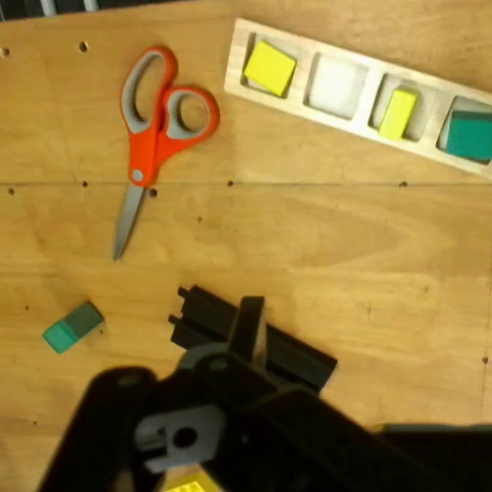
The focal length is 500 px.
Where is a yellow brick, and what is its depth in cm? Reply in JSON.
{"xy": [269, 67], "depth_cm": 36.2}
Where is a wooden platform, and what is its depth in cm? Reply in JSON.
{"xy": [403, 258], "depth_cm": 40.6}
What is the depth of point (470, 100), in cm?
33.9
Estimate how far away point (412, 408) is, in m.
0.460
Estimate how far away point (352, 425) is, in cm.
8.9
